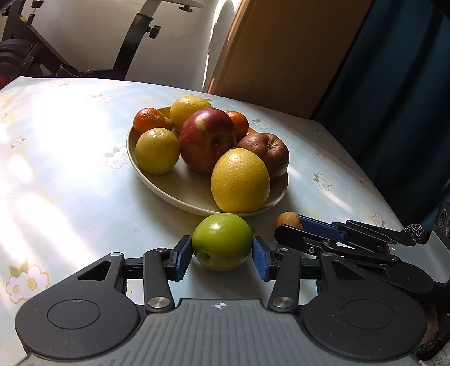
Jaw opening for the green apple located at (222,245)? 1.6 inches
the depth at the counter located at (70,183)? 6.7 inches
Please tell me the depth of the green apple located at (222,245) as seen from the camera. 5.1 inches
